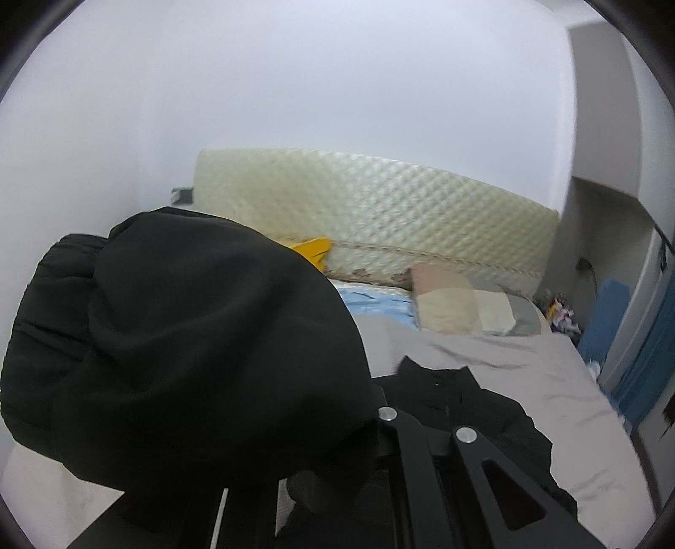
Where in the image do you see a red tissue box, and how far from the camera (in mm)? no red tissue box in view
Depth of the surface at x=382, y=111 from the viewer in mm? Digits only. 862
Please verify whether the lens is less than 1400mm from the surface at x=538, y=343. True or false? true
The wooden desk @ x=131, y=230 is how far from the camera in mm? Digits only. not in view
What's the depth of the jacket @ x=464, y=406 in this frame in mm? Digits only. 456
